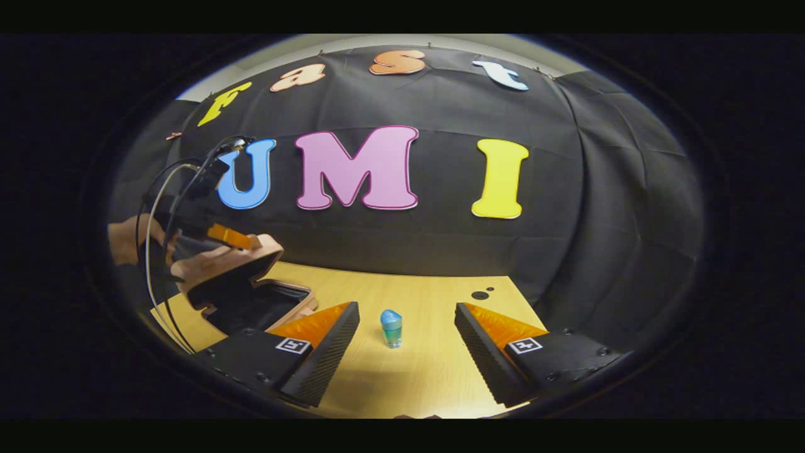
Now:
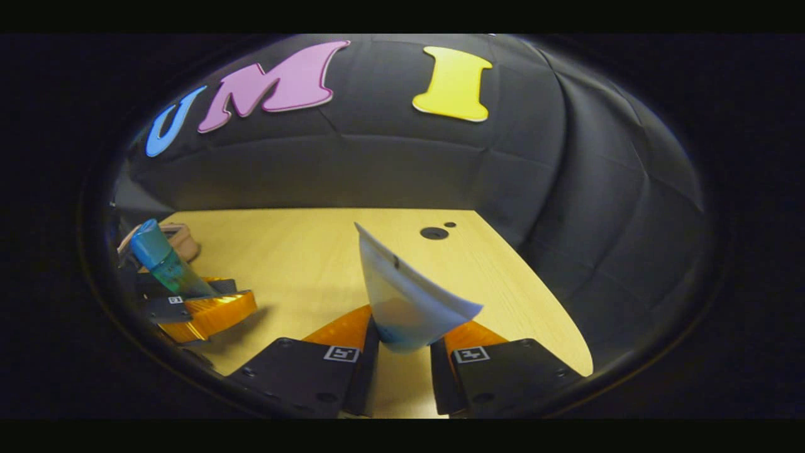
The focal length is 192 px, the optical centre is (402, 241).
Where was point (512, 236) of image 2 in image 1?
[534, 290]
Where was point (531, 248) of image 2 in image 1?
[548, 298]
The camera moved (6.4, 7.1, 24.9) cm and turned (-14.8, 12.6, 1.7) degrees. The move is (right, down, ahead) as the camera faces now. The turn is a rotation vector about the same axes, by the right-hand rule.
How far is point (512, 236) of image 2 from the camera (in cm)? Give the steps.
Same point in image 1: (534, 290)
Lens distortion: too large to triangulate
Estimated depth ≈ 61.2 cm
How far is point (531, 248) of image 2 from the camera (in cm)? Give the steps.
Same point in image 1: (548, 298)
Lens distortion: too large to triangulate
Estimated depth ≈ 58.4 cm
